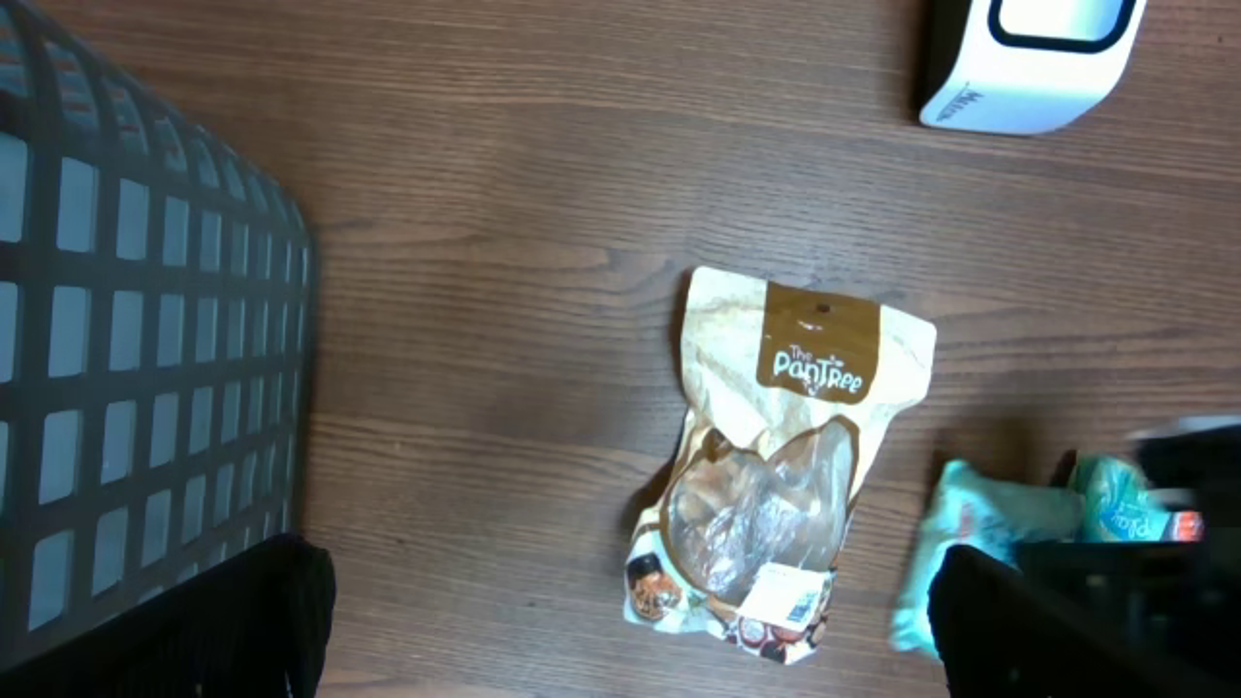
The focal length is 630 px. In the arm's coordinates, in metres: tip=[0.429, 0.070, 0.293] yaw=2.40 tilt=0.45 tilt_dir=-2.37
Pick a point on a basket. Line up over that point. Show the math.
Basket: pixel (134, 349)
Where the gripper would land: (607, 401)
Gap right in the image ≈ -0.158 m
Gap up in the image ≈ 0.032 m
Image right, in the arm's axes = (cos(yaw), sin(yaw)) = (cos(2.40), sin(2.40)) = (-0.737, 0.675)
Image up, in the arm's axes = (-sin(yaw), cos(yaw)) = (-0.675, -0.737)
Move = gap right × image right + gap up × image up = -0.158 × (-0.737, 0.675) + 0.032 × (-0.675, -0.737) = (0.095, -0.130) m
Target = tip + move = (0.429, 0.070) + (0.095, -0.130) = (0.524, -0.060) m
Distance to move = √(0.095² + (-0.130)²) = 0.161 m
Lined up already (within 0.02 m)? 0.161 ≥ 0.02, so no
